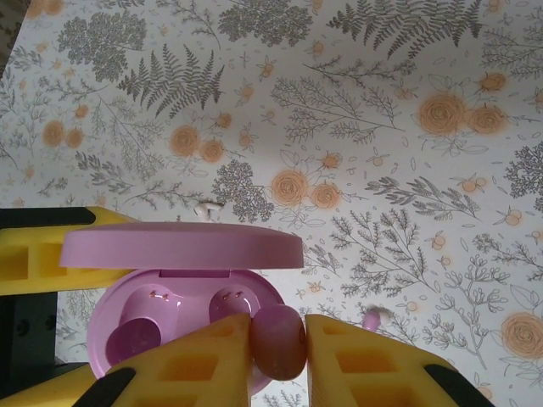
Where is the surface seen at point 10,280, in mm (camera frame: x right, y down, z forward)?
(-77, 23, 96)

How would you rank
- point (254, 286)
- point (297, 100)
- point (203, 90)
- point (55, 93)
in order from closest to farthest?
point (254, 286), point (297, 100), point (203, 90), point (55, 93)

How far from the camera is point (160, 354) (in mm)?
69

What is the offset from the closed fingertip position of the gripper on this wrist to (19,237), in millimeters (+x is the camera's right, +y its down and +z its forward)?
(-77, -25, 5)

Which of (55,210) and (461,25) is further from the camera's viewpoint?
(461,25)

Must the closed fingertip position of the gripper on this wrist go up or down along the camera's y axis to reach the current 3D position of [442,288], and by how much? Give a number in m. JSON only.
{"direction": "down", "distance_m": 0.047}

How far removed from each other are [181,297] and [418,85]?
0.339 metres

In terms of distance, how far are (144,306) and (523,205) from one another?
13.47 inches

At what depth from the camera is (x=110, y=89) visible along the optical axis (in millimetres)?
454

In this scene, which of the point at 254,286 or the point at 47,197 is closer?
the point at 254,286

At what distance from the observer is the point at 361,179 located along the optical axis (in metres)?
0.349

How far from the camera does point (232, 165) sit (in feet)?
1.281

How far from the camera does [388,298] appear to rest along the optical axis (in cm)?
32.9

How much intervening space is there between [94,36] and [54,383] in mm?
512

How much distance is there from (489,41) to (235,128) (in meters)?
0.281

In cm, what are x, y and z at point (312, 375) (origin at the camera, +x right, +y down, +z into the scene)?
(0.8, 3.7, 7.1)

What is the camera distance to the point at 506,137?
31.6cm

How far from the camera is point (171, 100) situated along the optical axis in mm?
424

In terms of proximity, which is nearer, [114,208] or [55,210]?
[55,210]

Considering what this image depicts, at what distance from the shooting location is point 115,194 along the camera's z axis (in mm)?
431

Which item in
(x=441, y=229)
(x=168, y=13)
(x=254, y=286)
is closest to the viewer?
(x=254, y=286)

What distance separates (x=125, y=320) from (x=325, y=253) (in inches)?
10.70

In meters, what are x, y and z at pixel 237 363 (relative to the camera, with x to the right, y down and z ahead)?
(-0.007, 0.032, 0.065)

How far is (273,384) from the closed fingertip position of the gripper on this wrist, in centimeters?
29.9

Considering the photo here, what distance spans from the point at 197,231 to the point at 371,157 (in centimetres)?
30.8

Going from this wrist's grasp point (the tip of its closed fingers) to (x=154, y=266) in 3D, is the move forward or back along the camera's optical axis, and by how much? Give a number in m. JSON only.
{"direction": "back", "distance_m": 0.027}

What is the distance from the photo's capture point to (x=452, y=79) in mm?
335
